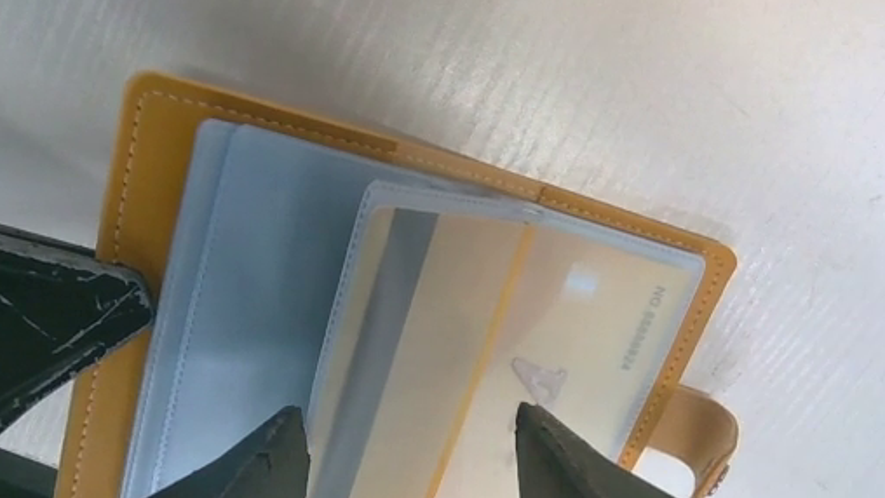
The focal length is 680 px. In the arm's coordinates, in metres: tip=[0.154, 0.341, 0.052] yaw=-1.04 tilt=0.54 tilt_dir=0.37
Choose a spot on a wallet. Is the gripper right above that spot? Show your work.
Wallet: at (378, 282)
Going straight down, the gripper lands at: (405, 387)
Offset right in the image: about -0.007 m
Offset up in the image: about 0.028 m
Image right, in the arm's axes = (cos(yaw), sin(yaw)) = (cos(-1.04), sin(-1.04)) = (0.506, -0.862)
Image up, in the arm's axes = (-sin(yaw), cos(yaw)) = (0.862, 0.506)
Move = offset right * image right + offset up * image up = -0.007 * (0.506, -0.862) + 0.028 * (0.862, 0.506) = (0.021, 0.020) m
Target = tip + move = (0.154, 0.341) + (0.021, 0.020) = (0.175, 0.361) m
Distance to move = sqrt(0.021^2 + 0.020^2) = 0.029 m
Lined up (within 0.02 m)? 0.029 >= 0.02, so no
